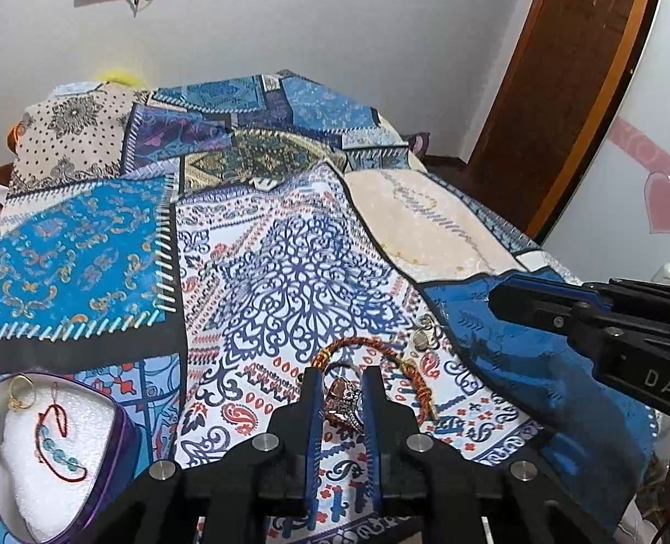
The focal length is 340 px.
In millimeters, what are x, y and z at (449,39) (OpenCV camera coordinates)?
(617, -1303, 1481)

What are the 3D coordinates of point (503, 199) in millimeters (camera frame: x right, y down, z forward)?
(1030, -462, 1867)

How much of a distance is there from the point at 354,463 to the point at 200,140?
0.619 metres

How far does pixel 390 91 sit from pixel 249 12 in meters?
0.870

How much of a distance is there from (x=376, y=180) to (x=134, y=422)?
1.150 ft

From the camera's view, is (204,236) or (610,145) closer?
(204,236)

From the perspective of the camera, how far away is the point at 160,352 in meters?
0.196

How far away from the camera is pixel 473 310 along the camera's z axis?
0.223 m

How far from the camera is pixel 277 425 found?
0.285 feet

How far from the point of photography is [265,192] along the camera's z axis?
1.116 feet

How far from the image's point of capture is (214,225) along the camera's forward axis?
289mm

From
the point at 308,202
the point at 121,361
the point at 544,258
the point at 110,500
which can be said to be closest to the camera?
the point at 110,500

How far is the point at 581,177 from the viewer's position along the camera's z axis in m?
0.974

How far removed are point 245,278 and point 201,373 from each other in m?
0.075

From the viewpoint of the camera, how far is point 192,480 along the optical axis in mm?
65

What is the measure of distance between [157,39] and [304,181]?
126.8 cm

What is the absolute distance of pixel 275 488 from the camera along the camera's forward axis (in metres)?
0.065

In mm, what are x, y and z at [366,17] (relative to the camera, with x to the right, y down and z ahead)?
(137, -1203, 1257)

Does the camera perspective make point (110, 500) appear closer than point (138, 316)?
Yes

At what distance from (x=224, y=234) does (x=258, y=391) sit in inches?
6.70

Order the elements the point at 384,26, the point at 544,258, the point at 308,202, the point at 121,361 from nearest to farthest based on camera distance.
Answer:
the point at 121,361 → the point at 308,202 → the point at 544,258 → the point at 384,26

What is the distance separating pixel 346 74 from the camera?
1.461m

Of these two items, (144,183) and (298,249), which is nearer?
(298,249)
